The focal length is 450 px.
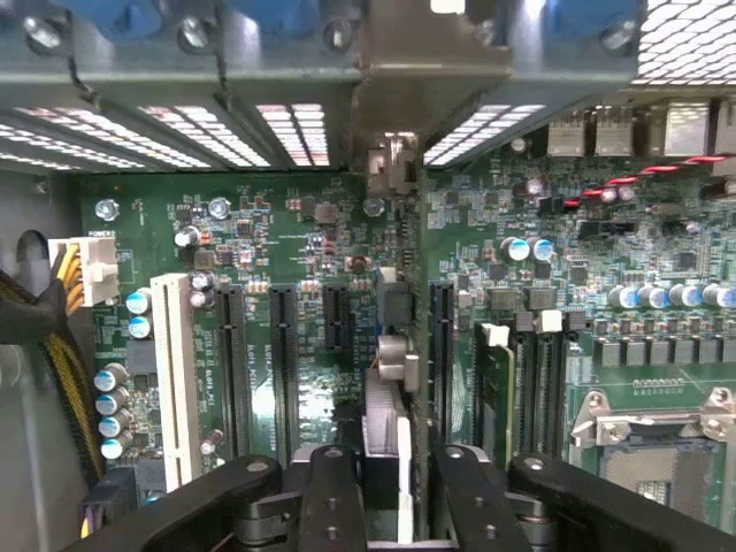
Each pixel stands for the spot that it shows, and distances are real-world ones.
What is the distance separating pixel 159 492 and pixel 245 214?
117 millimetres

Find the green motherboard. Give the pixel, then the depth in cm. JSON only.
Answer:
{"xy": [300, 230], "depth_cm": 17.6}

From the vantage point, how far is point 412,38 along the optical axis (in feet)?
0.208

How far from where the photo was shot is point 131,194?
17.1 cm

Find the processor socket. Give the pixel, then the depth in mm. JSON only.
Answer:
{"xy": [654, 427], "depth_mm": 191}

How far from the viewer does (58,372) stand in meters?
0.160

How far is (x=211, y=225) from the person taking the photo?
6.84 inches

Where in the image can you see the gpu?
[389, 380]

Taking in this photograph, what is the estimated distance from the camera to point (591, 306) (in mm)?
186

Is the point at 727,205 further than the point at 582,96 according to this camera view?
Yes

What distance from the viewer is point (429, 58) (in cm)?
6.4

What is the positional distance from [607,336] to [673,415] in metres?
0.046

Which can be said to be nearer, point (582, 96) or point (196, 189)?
point (582, 96)

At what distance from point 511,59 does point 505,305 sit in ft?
0.410

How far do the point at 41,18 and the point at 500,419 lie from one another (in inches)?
6.48

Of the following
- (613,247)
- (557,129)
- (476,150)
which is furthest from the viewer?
(613,247)

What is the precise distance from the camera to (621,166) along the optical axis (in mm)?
179

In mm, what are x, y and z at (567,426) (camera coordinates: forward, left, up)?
(191, -85, -61)

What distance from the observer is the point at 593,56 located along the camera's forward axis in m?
0.067

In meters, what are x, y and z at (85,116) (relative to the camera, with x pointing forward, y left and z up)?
(0.083, 0.052, 0.031)
